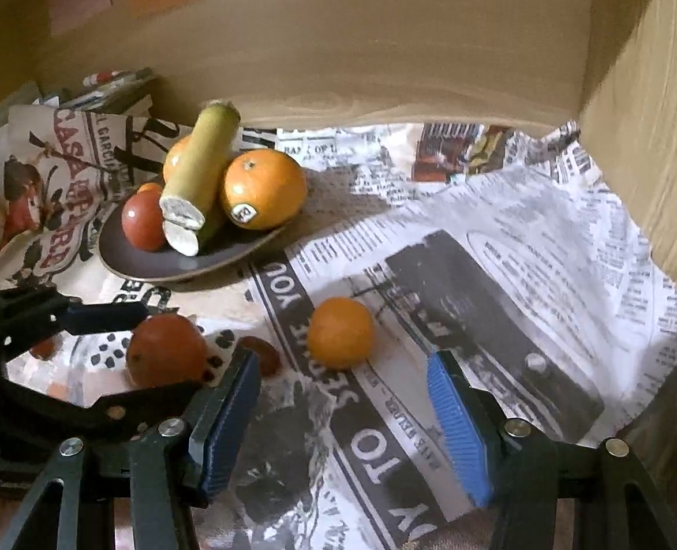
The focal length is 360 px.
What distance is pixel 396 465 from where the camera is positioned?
0.455ft

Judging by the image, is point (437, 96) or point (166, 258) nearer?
point (166, 258)

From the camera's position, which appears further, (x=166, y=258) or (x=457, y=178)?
(x=457, y=178)

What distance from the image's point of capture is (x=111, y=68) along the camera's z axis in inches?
14.24

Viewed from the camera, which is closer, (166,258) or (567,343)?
(567,343)

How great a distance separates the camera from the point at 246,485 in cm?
13.7

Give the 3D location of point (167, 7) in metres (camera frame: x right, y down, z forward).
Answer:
(-0.204, -0.316, 0.298)

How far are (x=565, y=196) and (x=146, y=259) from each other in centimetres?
38.5

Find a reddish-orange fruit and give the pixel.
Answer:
(166,351)

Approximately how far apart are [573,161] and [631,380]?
9.16 inches

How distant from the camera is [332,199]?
0.32 m

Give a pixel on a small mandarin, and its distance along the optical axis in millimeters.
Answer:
(339, 332), 170 millimeters

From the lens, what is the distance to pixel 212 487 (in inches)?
2.56

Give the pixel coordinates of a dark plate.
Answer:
(214, 259)

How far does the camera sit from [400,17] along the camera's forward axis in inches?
11.02

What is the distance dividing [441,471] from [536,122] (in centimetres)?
35.1

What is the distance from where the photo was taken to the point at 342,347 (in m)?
0.17

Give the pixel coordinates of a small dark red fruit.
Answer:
[264, 354]

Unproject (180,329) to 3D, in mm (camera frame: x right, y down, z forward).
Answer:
(-82, 29, 172)

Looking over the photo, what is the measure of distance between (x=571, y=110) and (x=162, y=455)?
42.3 cm

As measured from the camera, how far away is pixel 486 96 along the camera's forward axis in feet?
1.04
